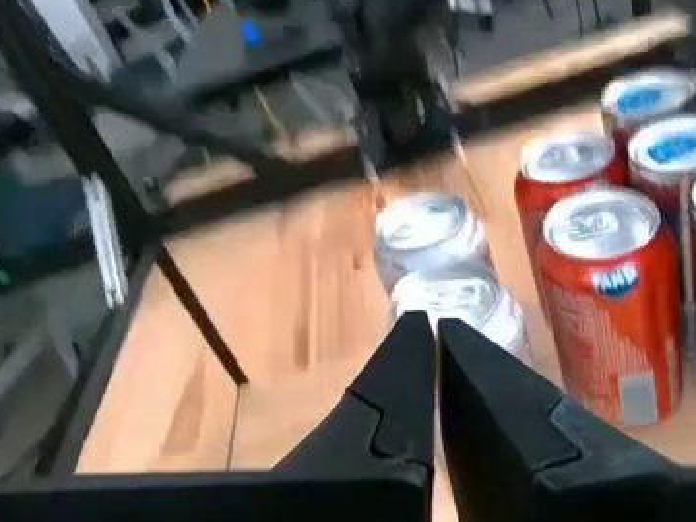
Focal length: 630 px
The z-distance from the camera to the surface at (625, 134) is 34.1cm.
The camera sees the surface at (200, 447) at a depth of 51.0cm.
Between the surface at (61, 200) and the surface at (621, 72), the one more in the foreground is the surface at (621, 72).
